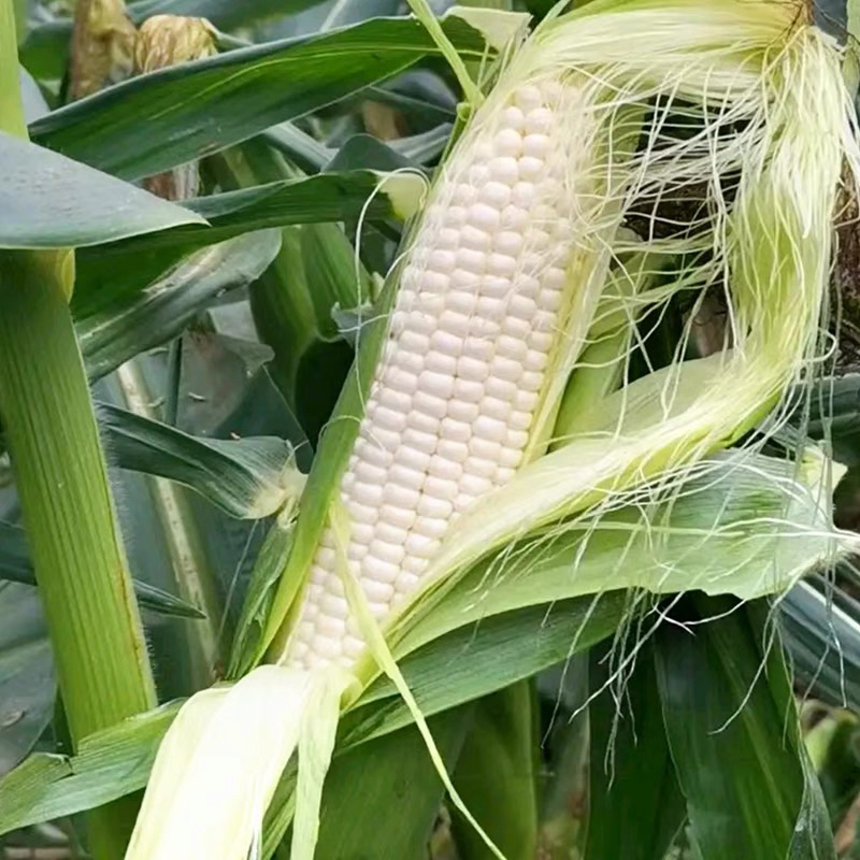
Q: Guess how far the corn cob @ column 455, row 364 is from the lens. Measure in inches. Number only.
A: 23.8
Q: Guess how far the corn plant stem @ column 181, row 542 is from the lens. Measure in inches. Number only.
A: 31.5
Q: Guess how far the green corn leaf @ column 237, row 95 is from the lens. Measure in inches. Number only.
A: 25.0
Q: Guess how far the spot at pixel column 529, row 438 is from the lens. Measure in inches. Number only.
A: 24.1
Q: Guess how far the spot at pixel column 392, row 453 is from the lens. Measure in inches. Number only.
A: 24.0
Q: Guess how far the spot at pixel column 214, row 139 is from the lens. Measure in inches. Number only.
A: 25.3
